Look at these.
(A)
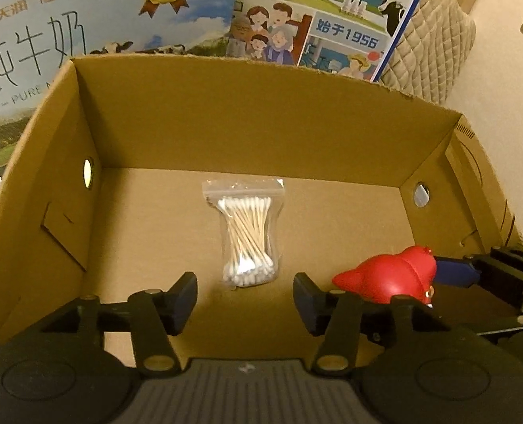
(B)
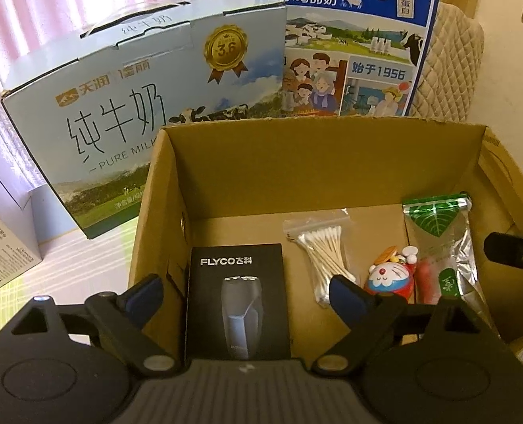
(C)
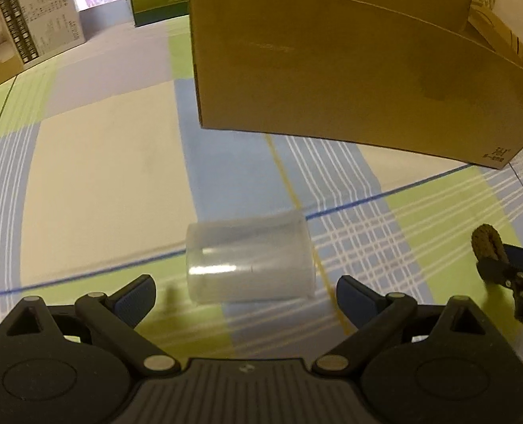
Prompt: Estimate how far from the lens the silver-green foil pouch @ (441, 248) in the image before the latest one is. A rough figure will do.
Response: 0.26 metres

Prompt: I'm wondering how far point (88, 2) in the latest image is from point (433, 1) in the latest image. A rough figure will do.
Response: 1.30 metres

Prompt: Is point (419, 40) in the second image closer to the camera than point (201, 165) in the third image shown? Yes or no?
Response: No

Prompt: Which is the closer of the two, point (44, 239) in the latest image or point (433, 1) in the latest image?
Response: Point (44, 239) in the latest image

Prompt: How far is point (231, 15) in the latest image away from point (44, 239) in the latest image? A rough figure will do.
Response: 0.20 metres

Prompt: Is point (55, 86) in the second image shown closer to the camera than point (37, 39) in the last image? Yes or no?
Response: Yes

